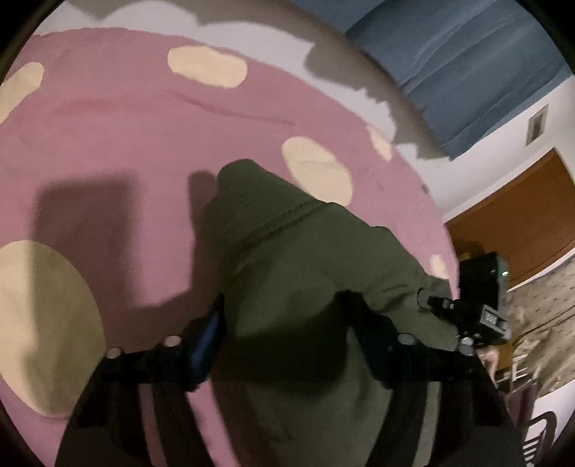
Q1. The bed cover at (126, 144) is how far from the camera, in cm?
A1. 11.5cm

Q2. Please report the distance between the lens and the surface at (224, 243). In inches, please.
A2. 4.4in

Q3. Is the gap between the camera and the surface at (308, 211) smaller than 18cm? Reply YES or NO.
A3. YES

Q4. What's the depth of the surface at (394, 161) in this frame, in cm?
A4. 47.0cm

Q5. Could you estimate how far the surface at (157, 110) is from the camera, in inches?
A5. 5.5in

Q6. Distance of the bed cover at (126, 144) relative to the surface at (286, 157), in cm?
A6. 15.6cm

